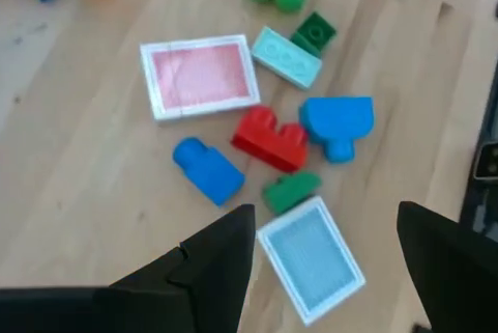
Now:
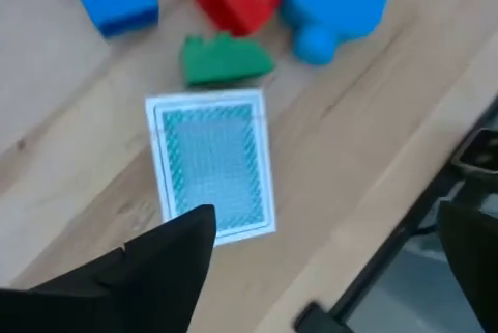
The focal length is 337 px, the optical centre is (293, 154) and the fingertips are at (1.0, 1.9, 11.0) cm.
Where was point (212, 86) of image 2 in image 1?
[290, 207]
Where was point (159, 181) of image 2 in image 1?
[283, 281]
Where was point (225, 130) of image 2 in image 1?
[307, 229]
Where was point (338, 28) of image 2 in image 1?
[348, 136]
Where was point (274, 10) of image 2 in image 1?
[304, 140]
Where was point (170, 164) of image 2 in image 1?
[285, 267]
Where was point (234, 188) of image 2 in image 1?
[327, 263]
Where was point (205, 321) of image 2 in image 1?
out of view
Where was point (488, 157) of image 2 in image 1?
[495, 166]
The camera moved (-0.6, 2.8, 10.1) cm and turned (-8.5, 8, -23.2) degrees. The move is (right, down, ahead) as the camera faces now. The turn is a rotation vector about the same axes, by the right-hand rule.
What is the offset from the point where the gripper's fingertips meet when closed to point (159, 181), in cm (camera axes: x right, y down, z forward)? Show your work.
In image 1: (283, 281)
Lens distortion: small
Corrected for the turn = (283, 281) rotated by (8.5, -8, 23.2) degrees = (199, 207)
Shift in x = 199 - 159 = 40 px
Pixels from centre = 199 - 293 = -94 px
Depth = (focal length · move right - pixels from centre · move ahead) / shift = (337 · (-0.6) - (-94) · 10.1) / 40 = (-202.2 - (-949.4)) / 40 = 747.2 / 40 = 18.7 cm
Right of the camera = (x - centre x) · depth / focal length = (159 - 293) · 18.7 / 337 = -7.4 cm
Down from the camera = (y - centre y) · depth / focal length = (181 - 154) · 18.7 / 337 = 1.5 cm
From the fingertips = (right, down, depth) - fingertips = (-7.4, 1.5, 18.7) - (1.0, 1.9, 11.0) = (-8.4, -0.4, 7.7) cm
Would the fingertips close on that exact spot? no
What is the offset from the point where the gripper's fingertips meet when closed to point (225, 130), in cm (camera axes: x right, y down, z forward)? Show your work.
In image 1: (307, 229)
Lens distortion: small
Corrected for the turn = (307, 229) rotated by (8.5, -8, 23.2) degrees = (241, 170)
Shift in y = 170 - 130 = 40 px
Pixels from centre = 170 - 154 = 16 px
Depth = (focal length · move down - pixels from centre · move ahead) / shift = (337 · 2.8 - 16 · 10.1) / 40 = (943.6 - 161.6) / 40 = 782 / 40 = 19.6 cm
Right of the camera = (x - centre x) · depth / focal length = (225 - 293) · 19.6 / 337 = -4.0 cm
Down from the camera = (y - centre y) · depth / focal length = (130 - 154) · 19.6 / 337 = -1.4 cm
From the fingertips = (right, down, depth) - fingertips = (-4.0, -1.4, 19.6) - (1.0, 1.9, 11.0) = (-5.0, -3.3, 8.6) cm
Would the fingertips close on that exact spot? no
